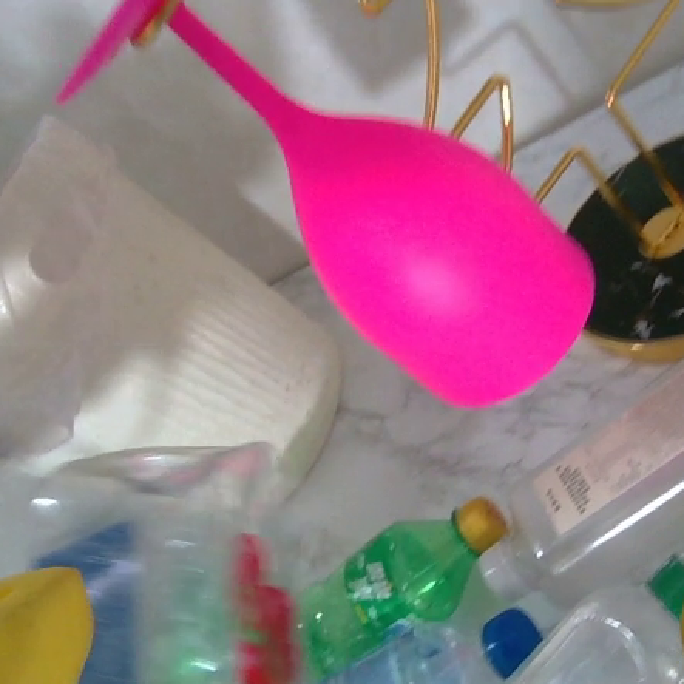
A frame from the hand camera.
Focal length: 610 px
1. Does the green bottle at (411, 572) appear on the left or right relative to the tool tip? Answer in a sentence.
To grasp the green bottle at (411, 572), the jaws have to slide right.
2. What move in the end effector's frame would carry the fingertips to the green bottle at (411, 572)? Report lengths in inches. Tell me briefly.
You'd move 0.5 in right, 6.8 in down and 7.6 in forward.
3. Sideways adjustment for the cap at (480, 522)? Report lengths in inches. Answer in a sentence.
The TCP must translate sideways to align with the cap at (480, 522), by 2.0 in right.
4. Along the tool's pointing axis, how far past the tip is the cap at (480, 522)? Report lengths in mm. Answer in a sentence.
Along the tool axis, the cap at (480, 522) sits beyond the tool tip by 197 mm.
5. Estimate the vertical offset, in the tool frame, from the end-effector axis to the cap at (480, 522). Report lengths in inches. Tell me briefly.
Go 5.6 in down.
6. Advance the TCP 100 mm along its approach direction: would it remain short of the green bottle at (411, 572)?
yes
